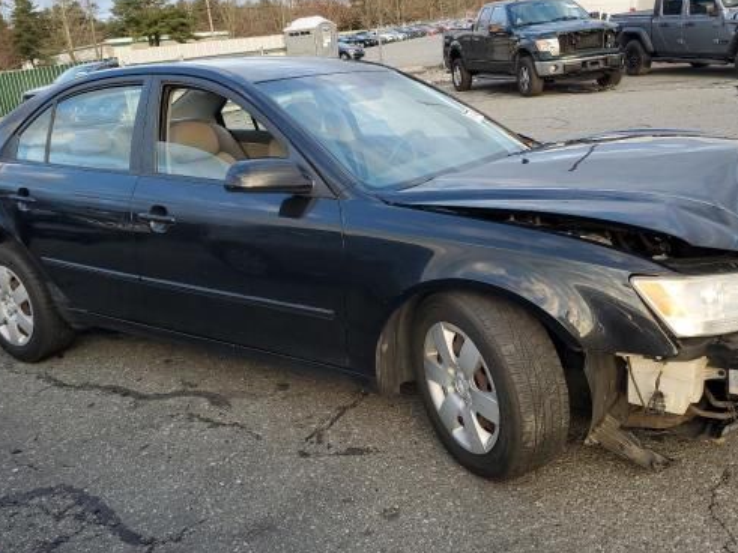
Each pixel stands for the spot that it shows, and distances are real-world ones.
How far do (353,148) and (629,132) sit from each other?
1.45m

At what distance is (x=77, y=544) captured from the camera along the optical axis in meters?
2.96

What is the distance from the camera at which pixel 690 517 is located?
272 cm

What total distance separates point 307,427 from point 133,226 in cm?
125

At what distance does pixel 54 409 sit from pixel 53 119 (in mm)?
1571

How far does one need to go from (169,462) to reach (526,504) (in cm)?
151

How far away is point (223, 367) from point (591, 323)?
231 centimetres

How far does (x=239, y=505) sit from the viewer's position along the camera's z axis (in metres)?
3.09

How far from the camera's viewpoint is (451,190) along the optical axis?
3094 millimetres

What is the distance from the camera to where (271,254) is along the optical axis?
3.37 meters

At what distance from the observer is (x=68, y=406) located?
13.5ft

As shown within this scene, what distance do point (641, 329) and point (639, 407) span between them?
0.39 meters

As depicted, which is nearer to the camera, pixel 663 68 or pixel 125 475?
pixel 125 475

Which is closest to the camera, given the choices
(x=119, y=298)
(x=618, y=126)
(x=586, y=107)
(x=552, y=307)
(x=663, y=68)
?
(x=552, y=307)

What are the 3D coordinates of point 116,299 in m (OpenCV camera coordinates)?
(-1.27, 0.12, 4.09)

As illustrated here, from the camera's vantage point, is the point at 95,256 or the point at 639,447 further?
the point at 95,256

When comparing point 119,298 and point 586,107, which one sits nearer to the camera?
point 119,298

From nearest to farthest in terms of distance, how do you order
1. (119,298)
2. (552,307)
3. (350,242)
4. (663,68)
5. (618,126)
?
(552,307), (350,242), (119,298), (618,126), (663,68)

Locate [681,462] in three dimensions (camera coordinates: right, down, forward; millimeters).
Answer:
(1150, 682, 3031)

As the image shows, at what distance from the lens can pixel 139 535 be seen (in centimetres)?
298

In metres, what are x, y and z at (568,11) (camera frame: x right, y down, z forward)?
(3.99, -5.30, 16.12)

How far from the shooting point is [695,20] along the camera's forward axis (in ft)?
49.9

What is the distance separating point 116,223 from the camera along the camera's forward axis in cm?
389
